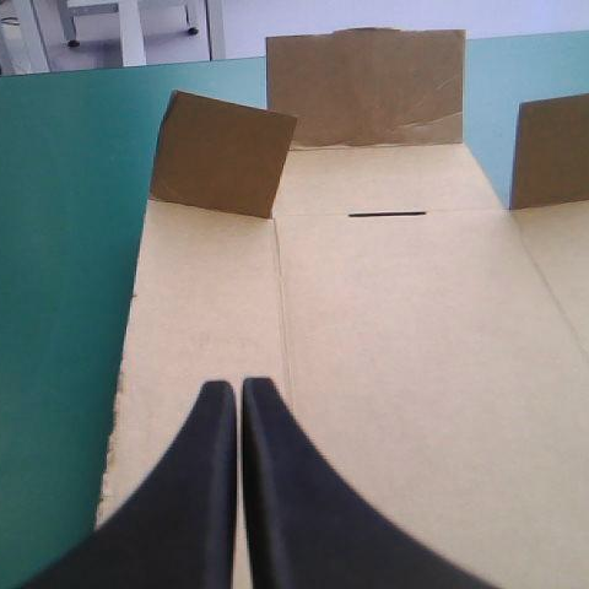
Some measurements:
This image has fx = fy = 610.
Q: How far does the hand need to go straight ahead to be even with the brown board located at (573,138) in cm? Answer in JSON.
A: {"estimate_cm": 35.2}
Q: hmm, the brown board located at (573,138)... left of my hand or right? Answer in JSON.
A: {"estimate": "right"}
